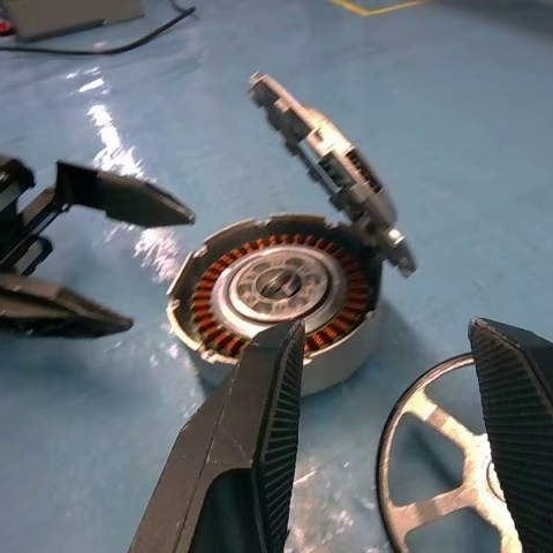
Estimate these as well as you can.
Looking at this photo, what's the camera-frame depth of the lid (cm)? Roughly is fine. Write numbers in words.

seventeen centimetres

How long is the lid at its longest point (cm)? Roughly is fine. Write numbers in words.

nine centimetres

